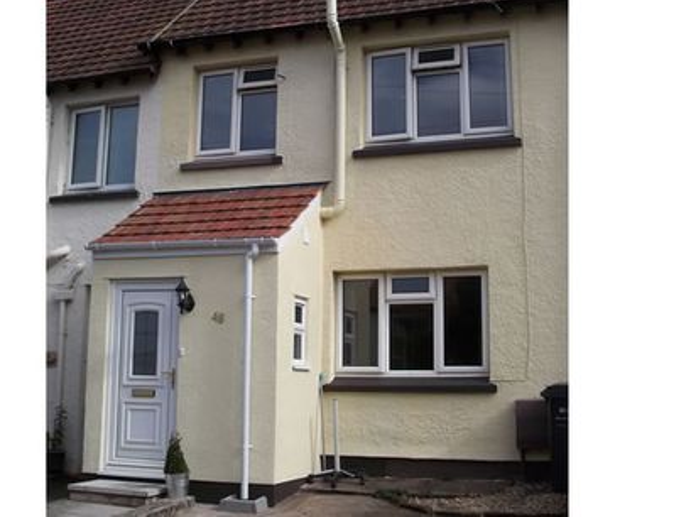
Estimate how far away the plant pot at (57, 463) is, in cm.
1125.8
